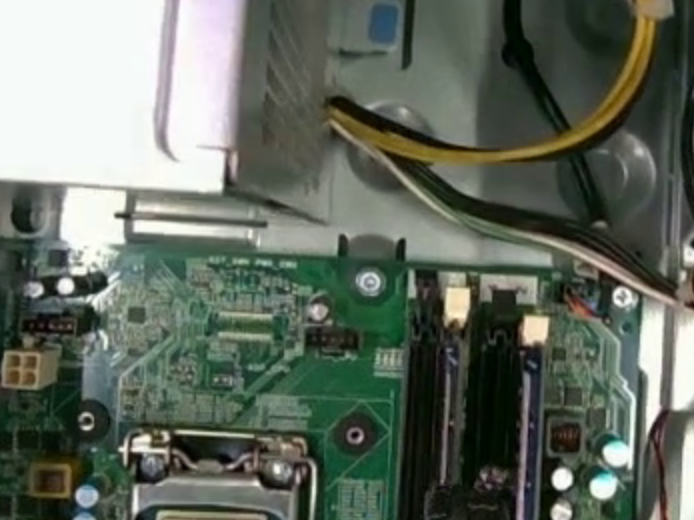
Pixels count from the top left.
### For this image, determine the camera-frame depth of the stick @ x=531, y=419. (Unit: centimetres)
21.2

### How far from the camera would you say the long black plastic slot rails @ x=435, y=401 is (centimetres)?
22.4

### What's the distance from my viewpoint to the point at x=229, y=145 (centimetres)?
8.6

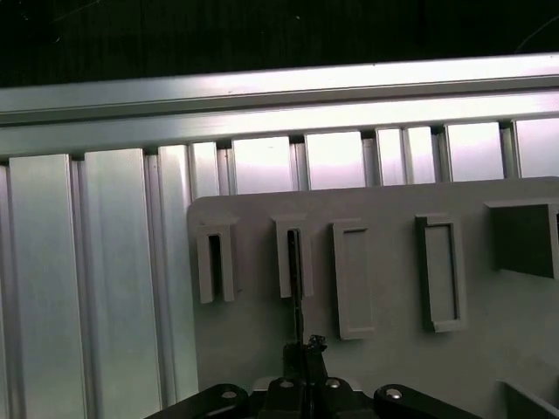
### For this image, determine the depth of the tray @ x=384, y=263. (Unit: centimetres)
18.2

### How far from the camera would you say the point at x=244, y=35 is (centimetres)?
100.3

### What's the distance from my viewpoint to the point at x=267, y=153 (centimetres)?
18.7

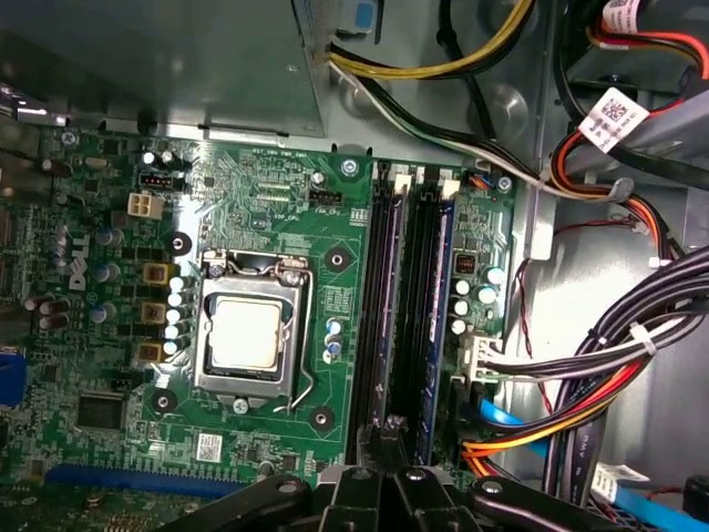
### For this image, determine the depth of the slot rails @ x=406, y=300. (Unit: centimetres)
20.0

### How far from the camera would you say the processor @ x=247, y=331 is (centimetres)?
20.2

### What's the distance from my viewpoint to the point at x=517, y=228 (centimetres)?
21.4

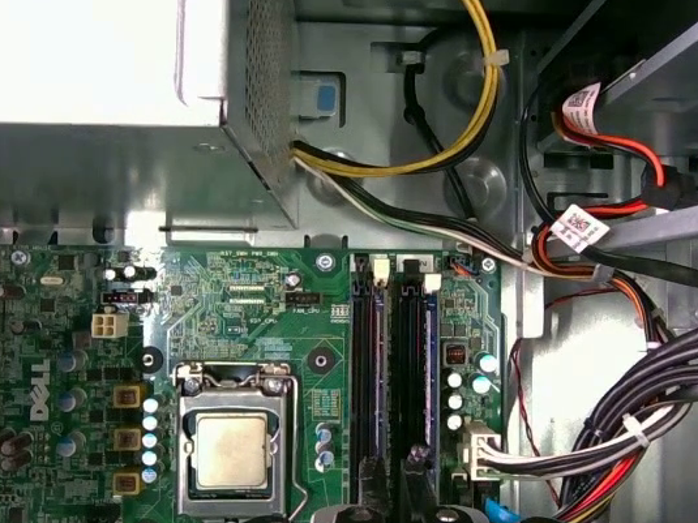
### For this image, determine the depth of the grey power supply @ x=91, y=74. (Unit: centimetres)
8.9

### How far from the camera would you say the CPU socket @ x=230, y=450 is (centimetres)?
21.9

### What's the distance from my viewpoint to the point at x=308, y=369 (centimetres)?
22.7

